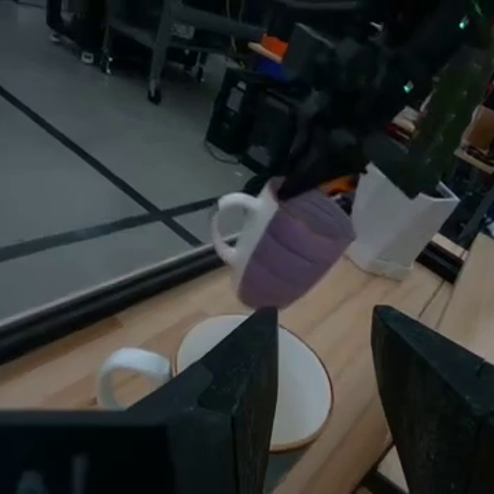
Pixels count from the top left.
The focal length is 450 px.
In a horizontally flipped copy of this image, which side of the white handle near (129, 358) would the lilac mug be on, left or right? Left.
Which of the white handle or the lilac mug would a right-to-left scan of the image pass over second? The white handle.
